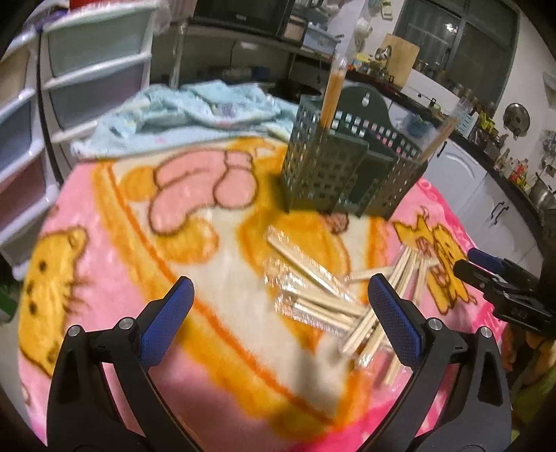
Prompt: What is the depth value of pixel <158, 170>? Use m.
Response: 0.246 m.

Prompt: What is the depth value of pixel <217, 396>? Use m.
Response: 0.107 m.

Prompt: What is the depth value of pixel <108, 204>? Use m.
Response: 0.188 m.

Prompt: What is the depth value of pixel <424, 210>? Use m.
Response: 0.347 m.

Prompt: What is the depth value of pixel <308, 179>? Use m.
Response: 0.228 m.

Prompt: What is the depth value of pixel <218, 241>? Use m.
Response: 0.200 m.

